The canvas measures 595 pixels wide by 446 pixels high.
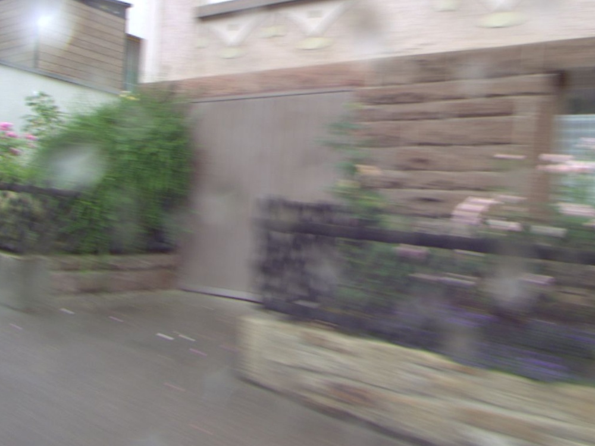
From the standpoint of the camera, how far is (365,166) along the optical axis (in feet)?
15.9

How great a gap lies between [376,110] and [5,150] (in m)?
5.17

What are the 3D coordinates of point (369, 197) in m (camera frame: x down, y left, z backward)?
(-0.21, -0.61, -4.95)

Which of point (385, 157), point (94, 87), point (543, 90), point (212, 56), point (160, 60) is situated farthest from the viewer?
point (94, 87)

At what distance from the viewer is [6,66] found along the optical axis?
11.1m

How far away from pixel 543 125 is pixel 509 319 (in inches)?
70.9

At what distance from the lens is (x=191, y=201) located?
7.34 m

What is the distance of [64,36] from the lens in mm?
12773

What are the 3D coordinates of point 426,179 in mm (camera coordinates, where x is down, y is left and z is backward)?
(-402, -1245, -5530)

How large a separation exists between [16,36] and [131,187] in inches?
315

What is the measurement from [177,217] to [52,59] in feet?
23.0

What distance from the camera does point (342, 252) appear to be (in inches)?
152

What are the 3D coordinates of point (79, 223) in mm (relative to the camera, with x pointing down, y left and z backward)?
(3, 2347, -6635)

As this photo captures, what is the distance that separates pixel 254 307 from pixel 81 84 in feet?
25.4

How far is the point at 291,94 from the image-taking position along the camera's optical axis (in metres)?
6.49

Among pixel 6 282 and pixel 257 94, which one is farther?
pixel 257 94

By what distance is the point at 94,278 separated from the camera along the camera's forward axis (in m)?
6.62

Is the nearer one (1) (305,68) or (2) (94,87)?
(1) (305,68)

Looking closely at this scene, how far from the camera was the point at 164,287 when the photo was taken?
7376mm

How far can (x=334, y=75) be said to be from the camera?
6.16 meters

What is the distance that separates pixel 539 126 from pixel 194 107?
13.7 ft

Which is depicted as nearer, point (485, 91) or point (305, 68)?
point (485, 91)

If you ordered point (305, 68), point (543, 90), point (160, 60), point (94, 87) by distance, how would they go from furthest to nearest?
1. point (94, 87)
2. point (160, 60)
3. point (305, 68)
4. point (543, 90)
